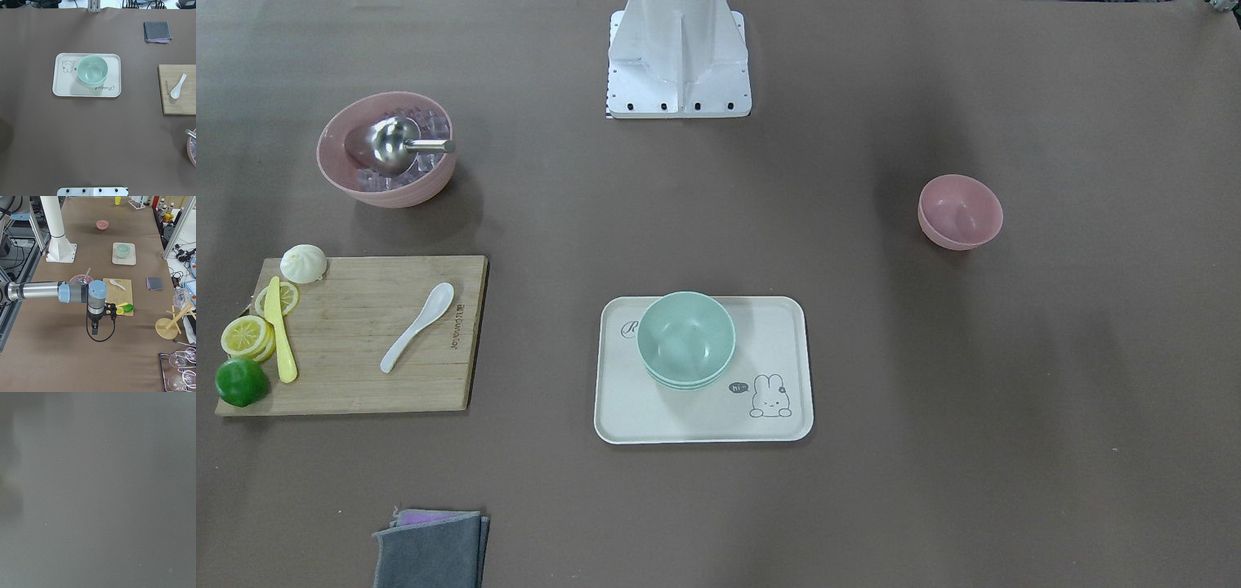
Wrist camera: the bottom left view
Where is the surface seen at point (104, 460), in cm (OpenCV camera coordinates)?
(1.3, -5.9, 38.2)

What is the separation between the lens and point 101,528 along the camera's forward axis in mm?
375

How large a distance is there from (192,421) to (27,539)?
0.408m

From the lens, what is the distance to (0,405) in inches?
14.80

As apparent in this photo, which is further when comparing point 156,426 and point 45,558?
point 156,426

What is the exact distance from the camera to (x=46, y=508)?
371 mm

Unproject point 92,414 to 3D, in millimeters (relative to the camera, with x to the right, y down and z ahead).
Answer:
(-12, -152, 385)

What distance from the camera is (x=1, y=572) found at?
36.0 cm

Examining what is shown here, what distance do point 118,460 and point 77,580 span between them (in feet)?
0.814

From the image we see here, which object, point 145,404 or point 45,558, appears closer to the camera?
point 45,558

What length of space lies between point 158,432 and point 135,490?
0.127 m

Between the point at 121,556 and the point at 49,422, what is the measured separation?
0.303 m

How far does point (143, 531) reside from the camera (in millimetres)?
380

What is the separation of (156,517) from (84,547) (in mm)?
154

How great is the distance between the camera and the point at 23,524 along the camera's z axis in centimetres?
36.7

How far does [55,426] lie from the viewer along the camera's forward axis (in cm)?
38.0

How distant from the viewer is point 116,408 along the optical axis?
389mm

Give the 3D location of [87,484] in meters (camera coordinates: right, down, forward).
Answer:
(-0.021, -0.011, 0.378)

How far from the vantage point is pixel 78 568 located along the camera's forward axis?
14.52 inches

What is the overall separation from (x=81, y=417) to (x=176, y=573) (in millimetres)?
363
